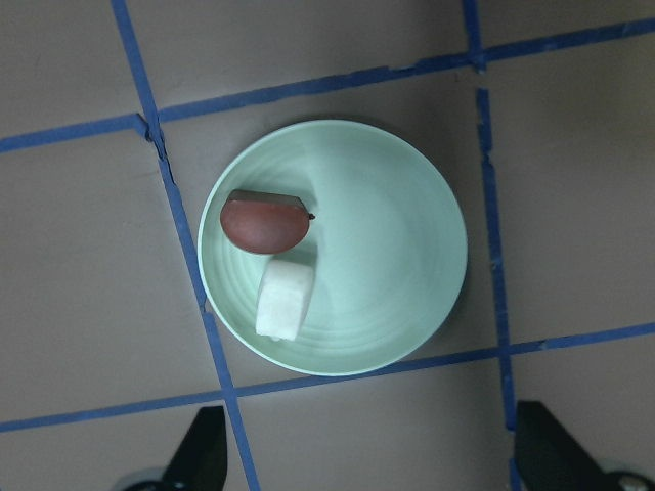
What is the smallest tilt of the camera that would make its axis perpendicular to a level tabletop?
roughly 19 degrees

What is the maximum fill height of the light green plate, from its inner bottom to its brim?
roughly 2.7 centimeters

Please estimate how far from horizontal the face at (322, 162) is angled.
roughly 5 degrees

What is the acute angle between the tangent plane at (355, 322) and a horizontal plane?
roughly 17 degrees

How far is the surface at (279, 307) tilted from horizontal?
roughly 3 degrees

